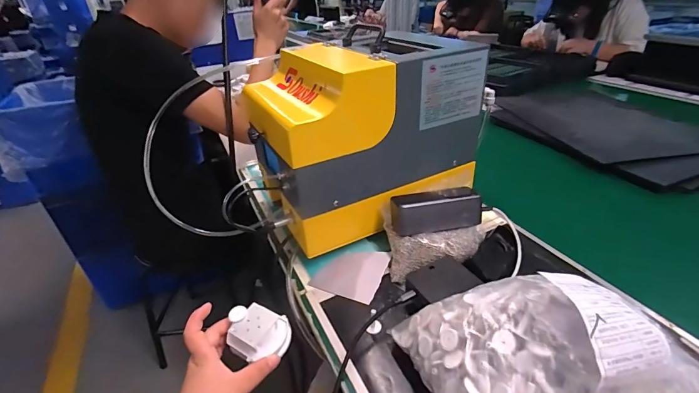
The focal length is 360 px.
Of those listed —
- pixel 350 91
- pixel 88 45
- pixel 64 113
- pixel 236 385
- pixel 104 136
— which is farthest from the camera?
pixel 64 113

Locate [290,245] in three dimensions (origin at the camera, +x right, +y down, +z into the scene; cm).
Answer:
(-10.0, 8.3, 60.0)

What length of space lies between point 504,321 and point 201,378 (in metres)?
0.300

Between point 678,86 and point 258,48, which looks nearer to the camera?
point 258,48

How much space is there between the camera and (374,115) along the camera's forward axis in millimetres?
479

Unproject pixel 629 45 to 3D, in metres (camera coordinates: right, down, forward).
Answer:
(1.267, -0.681, 1.605)

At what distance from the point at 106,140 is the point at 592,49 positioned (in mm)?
1981

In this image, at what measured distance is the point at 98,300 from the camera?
4.316 ft

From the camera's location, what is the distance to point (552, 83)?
121.3cm

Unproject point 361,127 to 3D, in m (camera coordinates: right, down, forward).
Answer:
(0.016, -0.092, 0.478)

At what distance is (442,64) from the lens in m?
0.499

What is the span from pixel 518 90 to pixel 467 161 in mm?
782

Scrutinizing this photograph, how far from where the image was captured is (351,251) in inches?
22.76

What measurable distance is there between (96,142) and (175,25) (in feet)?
1.181

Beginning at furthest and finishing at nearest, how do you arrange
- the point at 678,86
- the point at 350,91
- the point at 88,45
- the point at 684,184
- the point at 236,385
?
the point at 678,86 → the point at 88,45 → the point at 684,184 → the point at 350,91 → the point at 236,385

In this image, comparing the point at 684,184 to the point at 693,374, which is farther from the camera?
the point at 684,184

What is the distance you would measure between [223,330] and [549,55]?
68.13 inches

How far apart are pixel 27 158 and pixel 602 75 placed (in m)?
2.066

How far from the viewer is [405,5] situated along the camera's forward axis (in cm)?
153.7

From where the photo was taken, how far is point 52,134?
1.111 meters

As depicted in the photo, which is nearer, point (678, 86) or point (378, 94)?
point (378, 94)

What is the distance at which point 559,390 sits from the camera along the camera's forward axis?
0.969 feet

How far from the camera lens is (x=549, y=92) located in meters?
1.163
